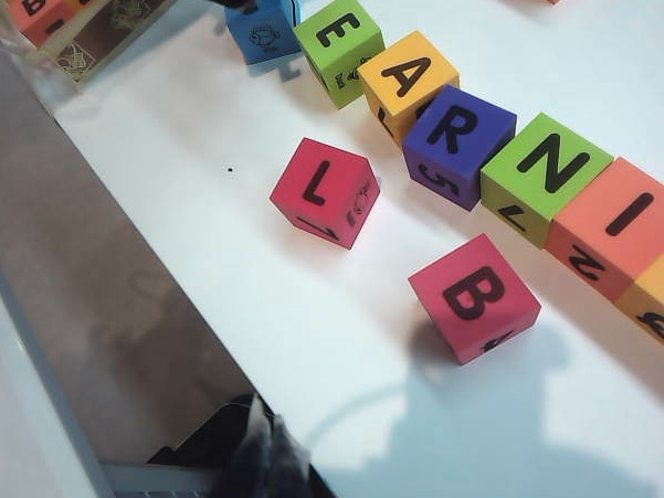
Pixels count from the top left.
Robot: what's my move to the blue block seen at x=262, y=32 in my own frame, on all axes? 4.4 centimetres to the left / 1.0 centimetres up / 38.2 centimetres forward
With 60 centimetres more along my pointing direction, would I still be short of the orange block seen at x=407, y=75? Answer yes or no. no
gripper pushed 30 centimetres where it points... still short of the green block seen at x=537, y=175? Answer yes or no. no
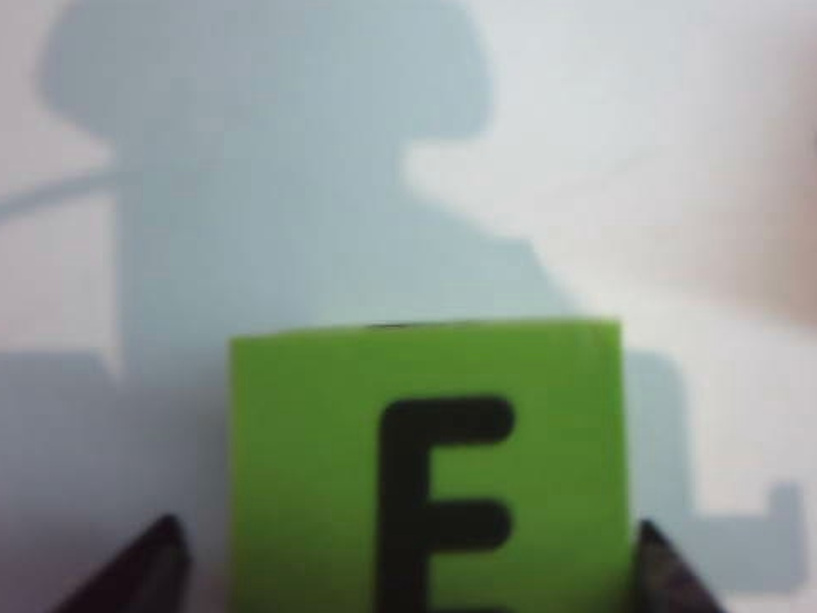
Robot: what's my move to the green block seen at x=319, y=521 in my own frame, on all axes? 1.0 centimetres to the left / 0.4 centimetres up / 0.0 centimetres forward
